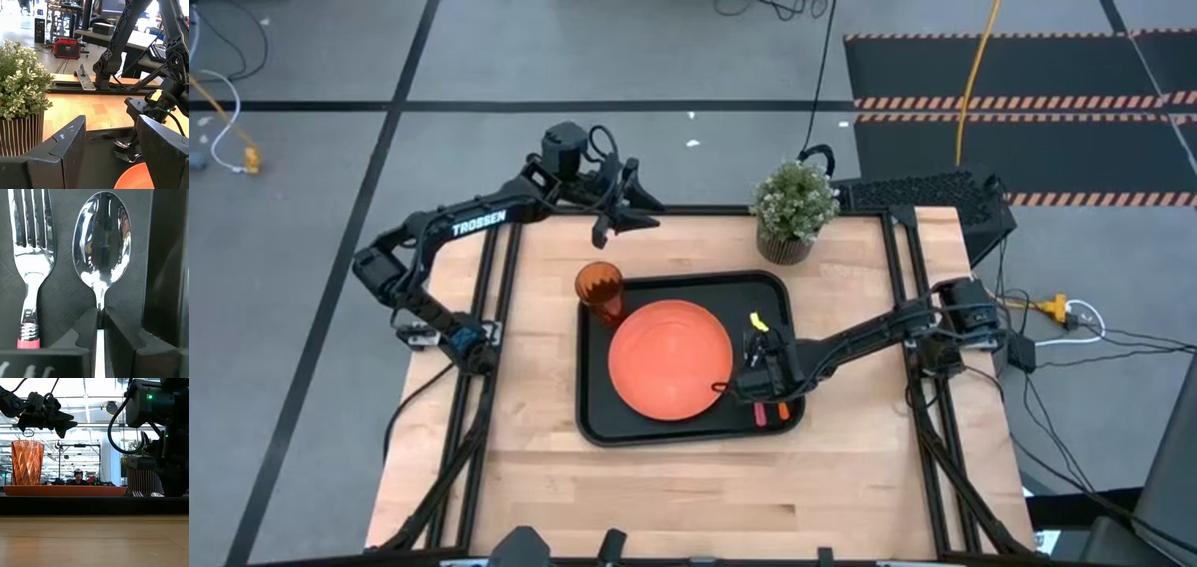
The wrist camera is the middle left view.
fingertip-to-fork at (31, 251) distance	58 millimetres
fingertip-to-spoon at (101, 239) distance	46 millimetres
